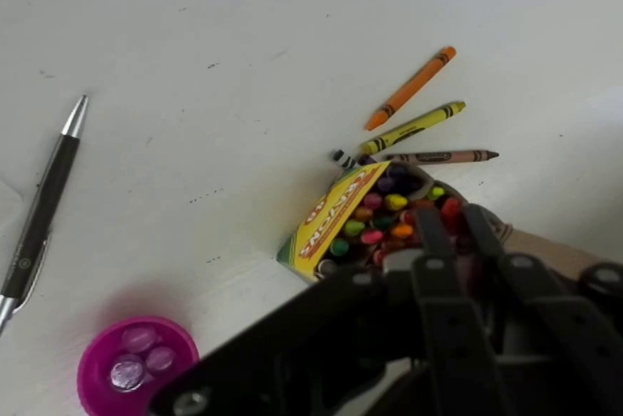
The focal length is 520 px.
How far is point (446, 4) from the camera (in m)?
0.388
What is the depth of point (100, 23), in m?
0.306
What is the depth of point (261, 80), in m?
0.336
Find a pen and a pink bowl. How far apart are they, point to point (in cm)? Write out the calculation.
Pen: pixel (24, 269), depth ≈ 27.8 cm
Pink bowl: pixel (103, 351), depth ≈ 27.5 cm
Gap across the image ≈ 6.1 cm
Depth gap = 27.8 - 27.5 = 0.3 cm
Straight-line distance = sqrt(gap across the image^2 + depth gap^2) = sqrt(6.1^2 + 0.3^2) = 6.1 cm
